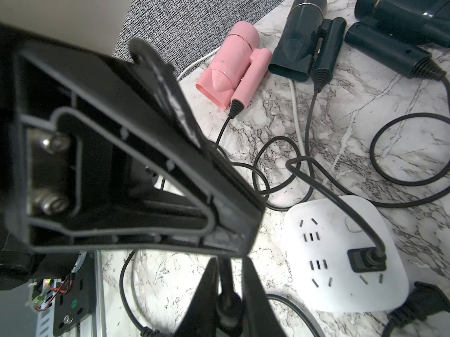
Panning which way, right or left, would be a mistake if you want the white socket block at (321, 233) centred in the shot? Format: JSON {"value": "left"}
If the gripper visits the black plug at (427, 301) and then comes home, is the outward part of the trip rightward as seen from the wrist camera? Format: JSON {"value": "yes"}
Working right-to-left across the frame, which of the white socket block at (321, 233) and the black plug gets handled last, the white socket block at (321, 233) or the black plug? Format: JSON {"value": "the white socket block"}
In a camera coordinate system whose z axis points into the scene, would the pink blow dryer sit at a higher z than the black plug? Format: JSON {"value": "yes"}
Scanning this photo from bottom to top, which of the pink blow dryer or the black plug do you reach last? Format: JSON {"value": "the pink blow dryer"}
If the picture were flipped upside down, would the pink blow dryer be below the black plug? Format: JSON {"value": "yes"}
